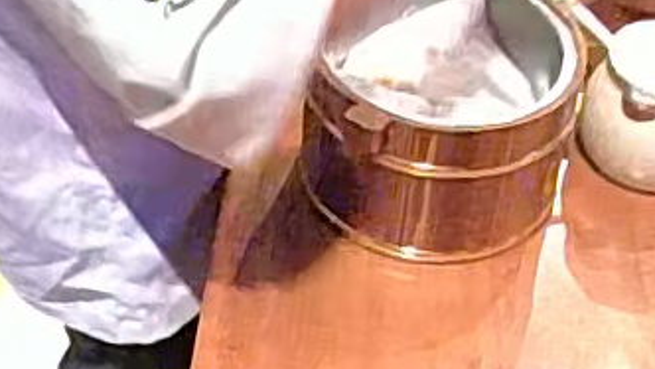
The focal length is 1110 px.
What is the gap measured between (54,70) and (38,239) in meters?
0.160

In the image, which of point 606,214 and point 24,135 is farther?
point 606,214

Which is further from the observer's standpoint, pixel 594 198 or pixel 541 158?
pixel 594 198

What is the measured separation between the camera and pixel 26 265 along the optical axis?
0.859 meters

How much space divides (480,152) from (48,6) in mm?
315

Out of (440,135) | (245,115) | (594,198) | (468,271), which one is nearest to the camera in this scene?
(245,115)

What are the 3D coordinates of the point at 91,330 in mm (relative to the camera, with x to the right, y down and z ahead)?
(-197, 122, 915)

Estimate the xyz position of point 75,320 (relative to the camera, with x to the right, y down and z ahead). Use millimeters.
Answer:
(-208, 112, 905)

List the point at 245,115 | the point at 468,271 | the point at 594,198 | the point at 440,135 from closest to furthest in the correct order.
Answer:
the point at 245,115 < the point at 440,135 < the point at 468,271 < the point at 594,198

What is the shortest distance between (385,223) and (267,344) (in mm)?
123

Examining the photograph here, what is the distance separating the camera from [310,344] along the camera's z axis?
741mm

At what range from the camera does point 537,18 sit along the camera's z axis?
0.843 meters

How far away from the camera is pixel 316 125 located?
0.754 metres

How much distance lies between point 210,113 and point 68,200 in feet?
0.992

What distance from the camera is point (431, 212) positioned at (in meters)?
0.770

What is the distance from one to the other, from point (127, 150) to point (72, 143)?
3.9 cm

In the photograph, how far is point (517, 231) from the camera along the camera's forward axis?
0.794 meters

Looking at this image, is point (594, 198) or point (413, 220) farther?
point (594, 198)

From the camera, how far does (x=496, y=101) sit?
86.6 centimetres

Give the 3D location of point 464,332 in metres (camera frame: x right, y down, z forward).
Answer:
(0.093, 0.101, 0.758)

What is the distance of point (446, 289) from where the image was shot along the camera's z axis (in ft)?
2.576

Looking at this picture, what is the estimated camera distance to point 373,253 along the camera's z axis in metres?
0.796

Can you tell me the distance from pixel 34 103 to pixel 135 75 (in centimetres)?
25.7
